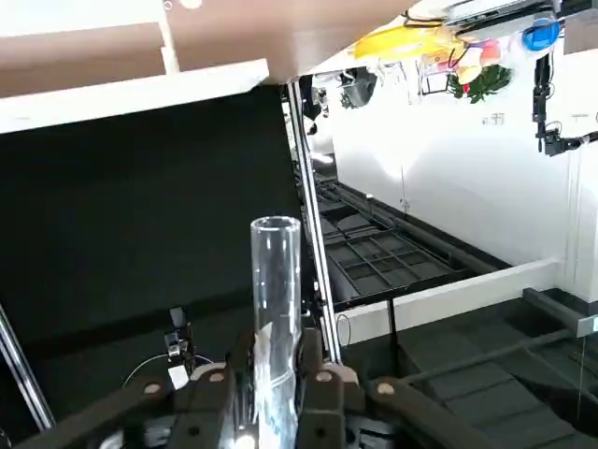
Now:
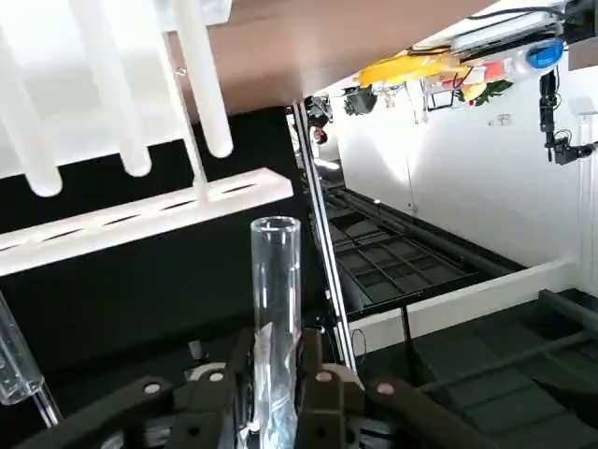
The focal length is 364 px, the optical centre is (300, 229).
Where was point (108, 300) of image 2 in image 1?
[92, 274]
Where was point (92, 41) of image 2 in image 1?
out of view
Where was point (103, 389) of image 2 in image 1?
[84, 364]
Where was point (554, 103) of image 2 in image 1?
[547, 93]
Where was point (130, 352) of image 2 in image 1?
[113, 327]
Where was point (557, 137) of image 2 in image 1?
[548, 129]
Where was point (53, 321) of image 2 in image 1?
[35, 293]
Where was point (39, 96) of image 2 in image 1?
out of view
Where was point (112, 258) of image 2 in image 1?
[97, 231]
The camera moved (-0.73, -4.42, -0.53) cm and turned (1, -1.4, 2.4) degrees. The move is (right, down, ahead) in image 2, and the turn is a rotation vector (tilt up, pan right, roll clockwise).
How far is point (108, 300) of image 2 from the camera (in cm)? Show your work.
Same point in image 1: (92, 274)
Lens distortion: small
Corrected for the turn = (92, 274) rotated by (-1, 1.4, -2.4) degrees = (105, 288)
Disparity in y = 288 − 300 = -12 px
Pixels from centre = 288 − 229 = 59 px
Depth = (focal length × move down − pixels from centre × move ahead) ÷ disparity = (364 × (-4.42) − 59 × (-0.53)) ÷ (-12) = (-1608.88 − (-31.27)) ÷ (-12) = -1577.61 ÷ (-12) = 131.5 cm
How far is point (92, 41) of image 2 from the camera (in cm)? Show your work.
Same point in image 1: out of view, so can't triangulate
Depth by eye ≈ 11.2 cm
